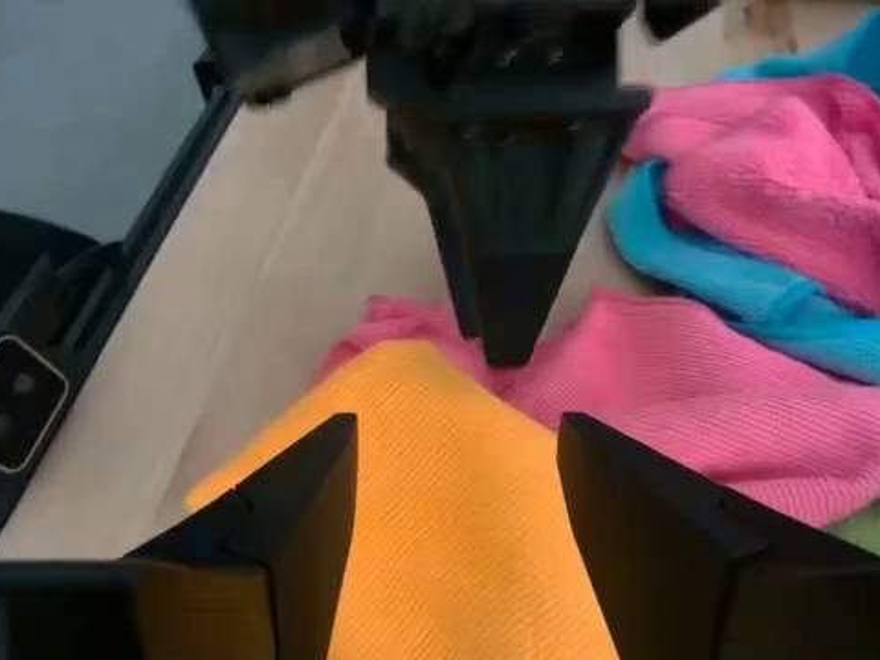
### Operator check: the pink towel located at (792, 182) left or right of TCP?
right

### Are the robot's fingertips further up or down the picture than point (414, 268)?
down

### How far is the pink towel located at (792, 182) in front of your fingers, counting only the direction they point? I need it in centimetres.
16.2

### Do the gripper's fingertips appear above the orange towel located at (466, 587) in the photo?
yes

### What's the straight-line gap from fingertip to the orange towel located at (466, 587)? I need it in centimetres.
9.0

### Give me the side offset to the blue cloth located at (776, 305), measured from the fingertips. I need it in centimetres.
right: 13.1

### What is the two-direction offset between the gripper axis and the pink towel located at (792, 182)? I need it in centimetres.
right: 15.2, up: 2.8

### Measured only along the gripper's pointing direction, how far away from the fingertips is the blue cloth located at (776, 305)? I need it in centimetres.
12.3

